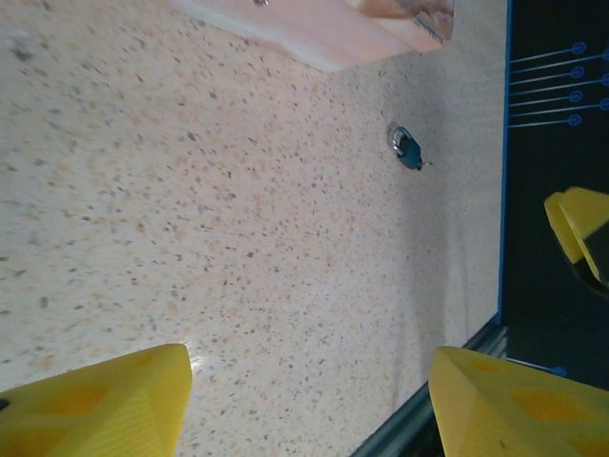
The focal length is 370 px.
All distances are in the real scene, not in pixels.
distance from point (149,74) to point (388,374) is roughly 322 mm
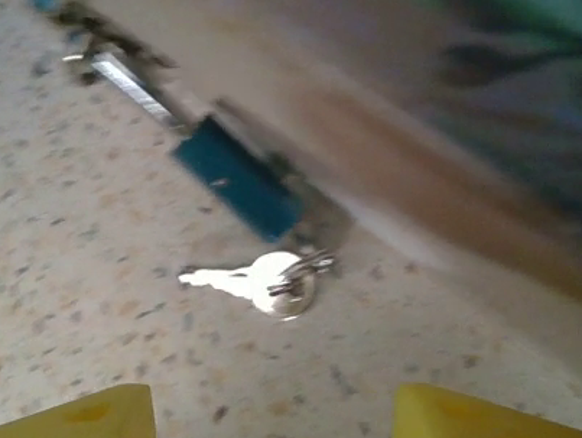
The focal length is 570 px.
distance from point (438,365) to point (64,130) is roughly 104 mm
